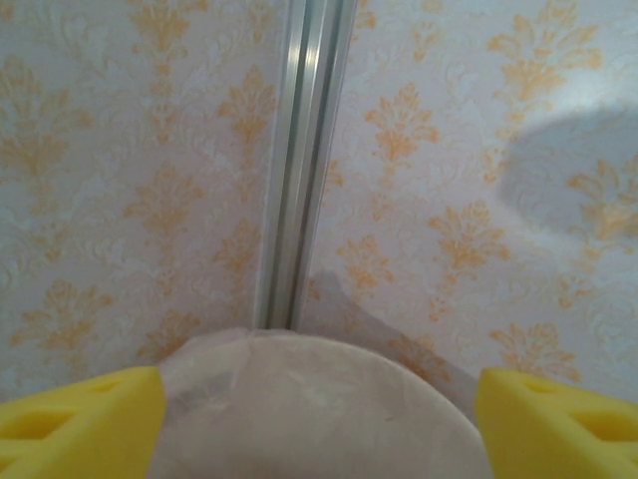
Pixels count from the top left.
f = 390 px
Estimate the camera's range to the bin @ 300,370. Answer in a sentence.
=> It's about 313 millimeters away.
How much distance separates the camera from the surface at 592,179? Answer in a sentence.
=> Its depth is about 221 millimeters.
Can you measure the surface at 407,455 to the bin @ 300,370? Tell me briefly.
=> Roughly 98 millimeters in a straight line.
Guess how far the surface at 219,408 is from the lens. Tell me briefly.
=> Estimated at 286 millimeters.
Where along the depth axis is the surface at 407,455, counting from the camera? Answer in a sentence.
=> I'd estimate 268 millimeters.
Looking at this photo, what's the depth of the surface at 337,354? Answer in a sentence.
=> The camera is 317 millimeters from the surface at 337,354.
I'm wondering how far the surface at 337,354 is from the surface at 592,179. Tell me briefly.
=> Best guess: 212 millimeters.
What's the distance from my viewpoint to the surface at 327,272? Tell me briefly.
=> Around 374 millimeters.
